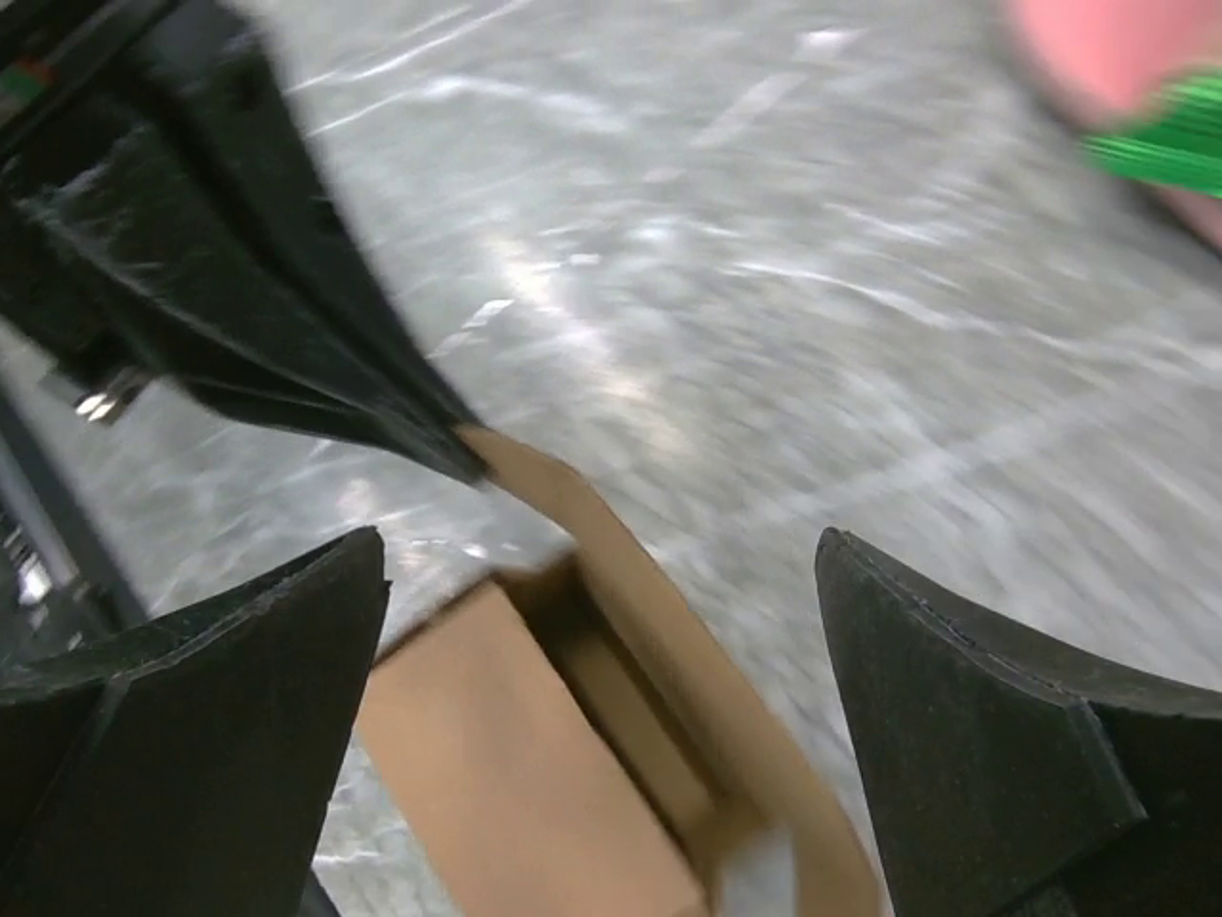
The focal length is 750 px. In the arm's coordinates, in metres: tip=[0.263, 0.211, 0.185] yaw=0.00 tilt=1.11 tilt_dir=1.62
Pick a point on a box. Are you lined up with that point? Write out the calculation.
Box: pixel (575, 753)
Where the gripper would land, going straight down: (658, 591)
Offset right in the picture ≈ -0.016 m
Offset up in the picture ≈ -0.050 m
Picture right, in the arm's axes = (cos(yaw), sin(yaw)) = (cos(0.00), sin(0.00)) = (1.000, 0.000)
Picture up, in the arm's axes = (-sin(yaw), cos(yaw)) = (0.000, 1.000)
Move = offset right * picture right + offset up * picture up = -0.016 * (1.000, 0.000) + (-0.050) * (0.000, 1.000) = (-0.016, -0.050) m
New position = tip + move = (0.263, 0.211) + (-0.016, -0.050) = (0.247, 0.161) m
Length of the move = sqrt((-0.016)^2 + (-0.050)^2) = 0.052 m
Lined up (within 0.02 m)? 0.052 >= 0.02, so no
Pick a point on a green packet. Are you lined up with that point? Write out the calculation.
Green packet: pixel (1173, 148)
Where the gripper would land, going straight down: (658, 591)
Offset right in the picture ≈ 0.203 m
Offset up in the picture ≈ 0.165 m
Picture right, in the arm's axes = (cos(yaw), sin(yaw)) = (cos(0.00), sin(0.00)) = (1.000, 0.000)
Picture up, in the arm's axes = (-sin(yaw), cos(yaw)) = (0.000, 1.000)
Move = offset right * picture right + offset up * picture up = 0.203 * (1.000, 0.000) + 0.165 * (0.000, 1.000) = (0.203, 0.165) m
New position = tip + move = (0.263, 0.211) + (0.203, 0.165) = (0.466, 0.376) m
Length of the move = sqrt(0.203^2 + 0.165^2) = 0.262 m
Lined up (within 0.02 m)? 0.262 >= 0.02, so no
